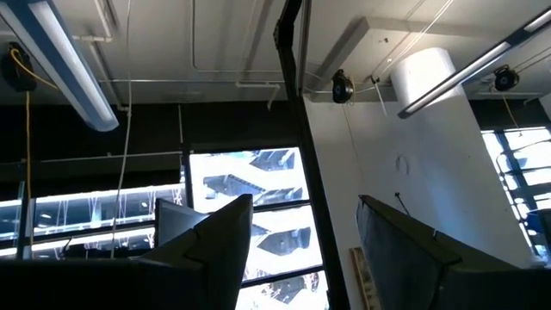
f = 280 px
Q1. Which object, the surface at column 217, row 30 or the surface at column 269, row 232, has more distance to the camera?
A1. the surface at column 269, row 232

Q2. What's the distance to the surface at column 283, row 184 from the camera position?
A2. It's roughly 3.72 m from the lens.

Q3. dist the surface at column 229, row 272 to the surface at column 217, row 30?
A3. About 2.88 m, straight-line.

Q4. How far does the camera sit from the surface at column 125, row 106?
A4. I'd say 3.35 m.

Q5. For the log: distance between the surface at column 125, row 106 and the surface at column 378, row 135?
A5. roughly 3.17 m

